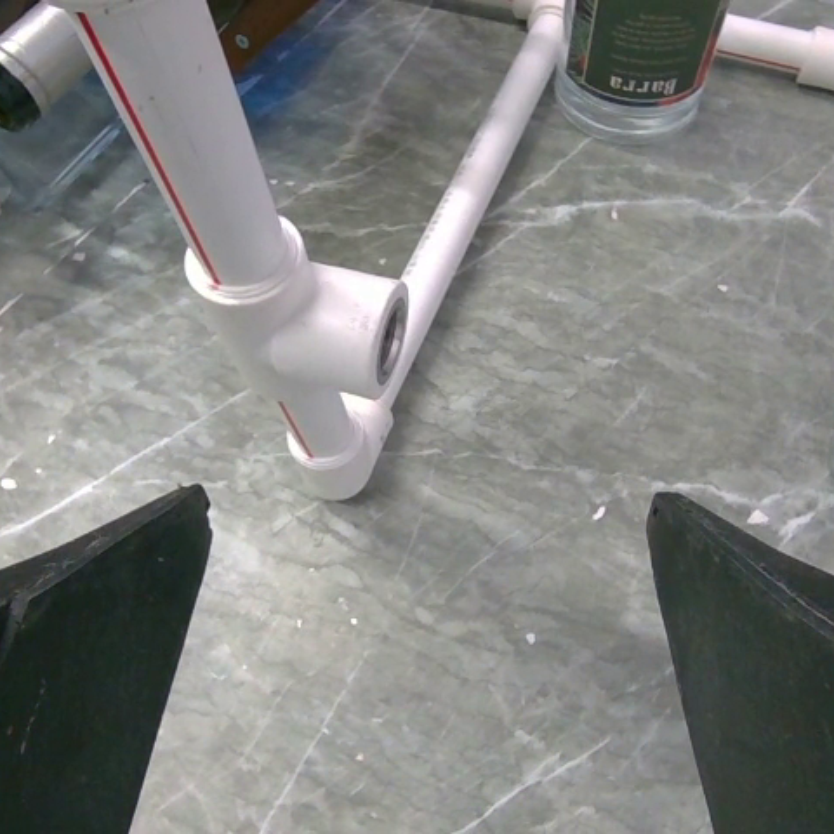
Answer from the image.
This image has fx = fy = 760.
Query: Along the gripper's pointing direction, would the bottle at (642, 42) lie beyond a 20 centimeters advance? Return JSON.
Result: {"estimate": true}
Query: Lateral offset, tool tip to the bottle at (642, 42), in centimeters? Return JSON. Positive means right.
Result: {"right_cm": 10.7}
